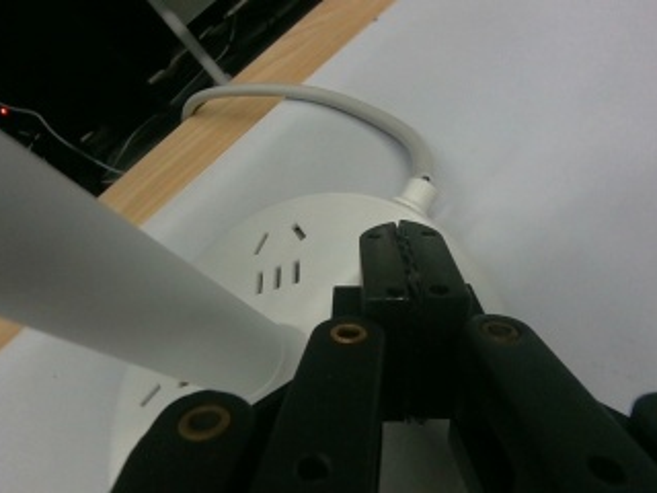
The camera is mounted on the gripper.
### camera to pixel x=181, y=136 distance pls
0.306 metres

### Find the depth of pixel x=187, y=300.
0.089 metres

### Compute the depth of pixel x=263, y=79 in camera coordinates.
0.293 metres

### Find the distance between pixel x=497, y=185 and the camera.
0.150 metres

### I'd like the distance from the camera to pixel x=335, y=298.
0.091 metres

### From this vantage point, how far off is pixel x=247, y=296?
0.136 metres

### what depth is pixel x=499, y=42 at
0.184 metres

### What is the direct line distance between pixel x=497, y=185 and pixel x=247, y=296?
0.091 metres

